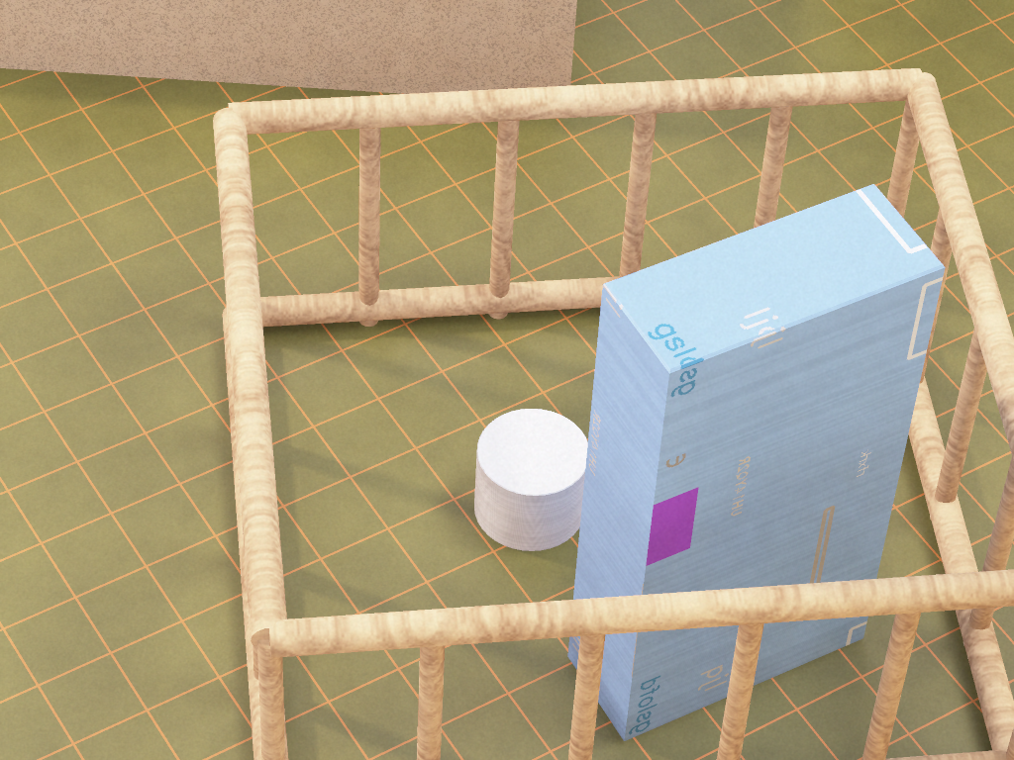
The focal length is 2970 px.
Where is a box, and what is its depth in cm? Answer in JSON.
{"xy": [750, 437], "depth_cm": 88.9}
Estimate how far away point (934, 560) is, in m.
1.040
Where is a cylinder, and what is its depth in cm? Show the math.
Position in the image: (530, 479)
Opposite edges: (522, 549), (536, 409)
Size in the image = √((536 - 522)² + (549 - 409)²) = 141 px
Physical size ≈ 4.9 cm
Distance from the camera = focal length × physical size / size in the image = 2970 × 4.9 / 141 = 103.2 cm
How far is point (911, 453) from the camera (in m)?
1.072
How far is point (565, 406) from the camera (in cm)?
108.0
